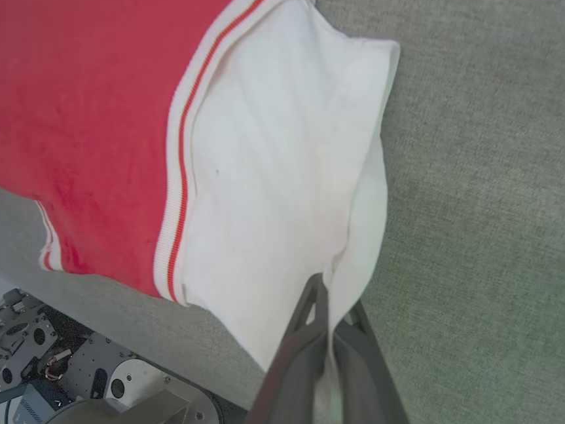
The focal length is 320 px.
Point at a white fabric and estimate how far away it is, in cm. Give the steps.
Pixel: (286, 218)
Edges: (194, 176), (385, 191)
Size in pixels = sqrt((385 - 194)^2 + (191 - 176)^2) = 192 px
Physical size ≈ 8.2 cm
Distance from the camera = focal length * physical size / size in pixels = 320 * 8.2 / 192 = 13.7 cm
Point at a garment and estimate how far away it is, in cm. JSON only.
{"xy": [172, 113], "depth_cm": 14.4}
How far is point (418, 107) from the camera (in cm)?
12.5
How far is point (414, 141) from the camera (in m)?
0.125
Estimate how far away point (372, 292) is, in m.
0.130
